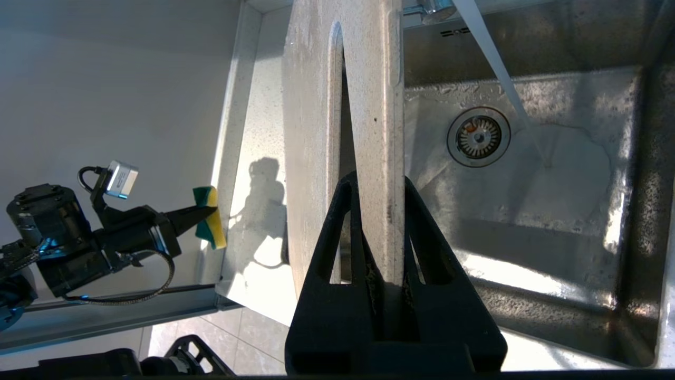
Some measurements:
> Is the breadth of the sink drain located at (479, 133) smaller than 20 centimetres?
Yes
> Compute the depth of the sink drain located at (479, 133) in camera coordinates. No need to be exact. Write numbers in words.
Sixty-four centimetres
